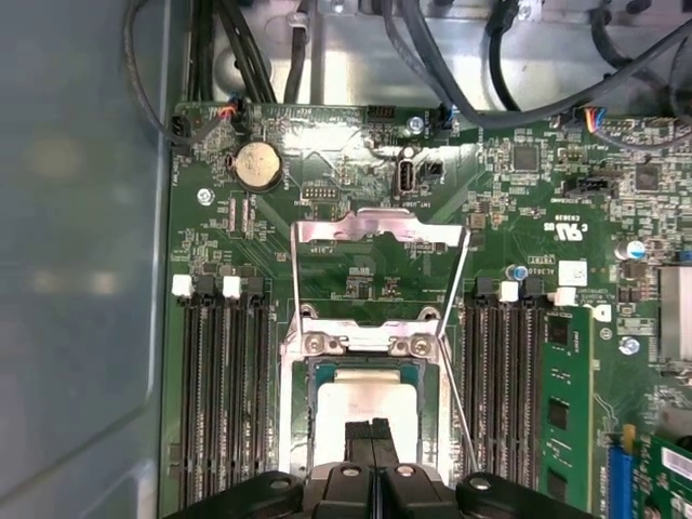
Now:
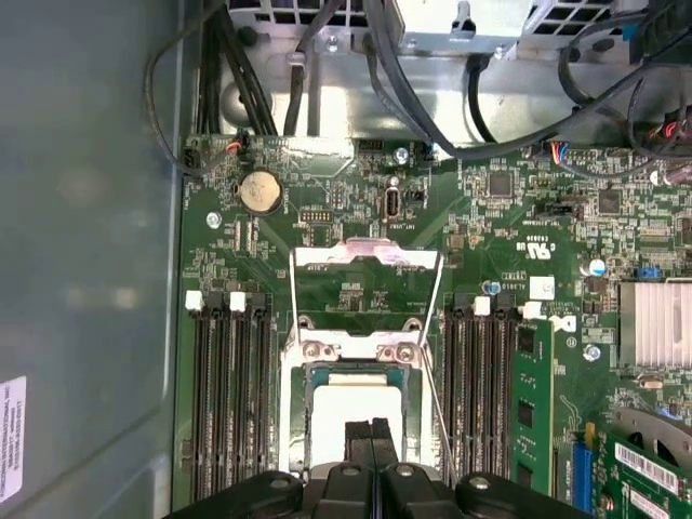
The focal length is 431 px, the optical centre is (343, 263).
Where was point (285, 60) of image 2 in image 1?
[286, 22]
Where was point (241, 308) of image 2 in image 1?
[236, 294]
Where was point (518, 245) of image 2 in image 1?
[546, 226]
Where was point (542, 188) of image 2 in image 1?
[572, 162]
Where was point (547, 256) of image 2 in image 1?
[579, 238]
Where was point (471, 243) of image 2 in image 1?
[494, 223]
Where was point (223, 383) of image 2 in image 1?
[216, 380]
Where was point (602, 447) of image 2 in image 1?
[645, 452]
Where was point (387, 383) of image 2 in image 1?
[400, 380]
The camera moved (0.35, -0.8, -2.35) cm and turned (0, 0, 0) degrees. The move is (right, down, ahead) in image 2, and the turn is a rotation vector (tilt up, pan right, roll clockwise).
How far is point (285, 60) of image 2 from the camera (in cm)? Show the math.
Match in image 1: (286, 22)
Lens distortion: small
With the camera's turn undone = (286, 22) rotated by (0, 0, 0) degrees = (286, 22)
Shift in y = 22 − 60 = -38 px
Pixels from centre = 22 − 263 = -241 px
Depth = (focal length × move down − pixels from centre × move ahead) / shift = (431 × (-0.8) − (-241) × (-2.35)) / (-38) = (-344.8 − 566.35) / (-38) = -911.15 / (-38) = 24.0 cm
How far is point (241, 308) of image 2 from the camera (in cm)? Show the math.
Match in image 1: (236, 294)
Lens distortion: small
With the camera's turn undone = (236, 294) rotated by (0, 0, 0) degrees = (236, 294)
Shift in y = 294 − 308 = -14 px
Pixels from centre = 294 − 263 = 31 px
Depth = (focal length × move down − pixels from centre × move ahead) / shift = (431 × (-0.8) − 31 × (-2.35)) / (-14) = (-344.8 − (-72.85)) / (-14) = -271.95 / (-14) = 19.4 cm
